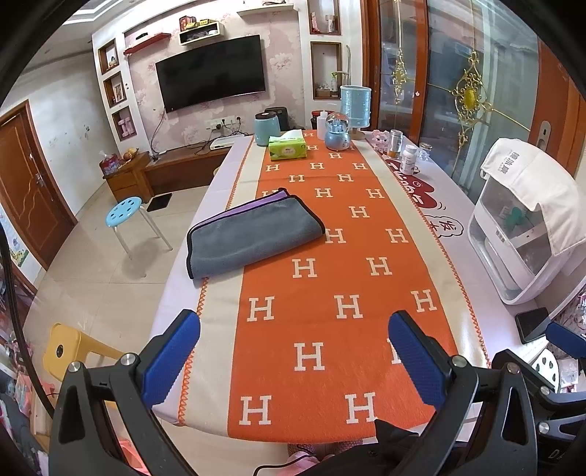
closer to viewer pixel x=206, y=65 vs pixel x=360, y=140: pixel x=360, y=140
closer to viewer pixel x=206, y=68 vs pixel x=261, y=335: pixel x=261, y=335
closer to viewer pixel x=183, y=93 vs pixel x=369, y=334: pixel x=369, y=334
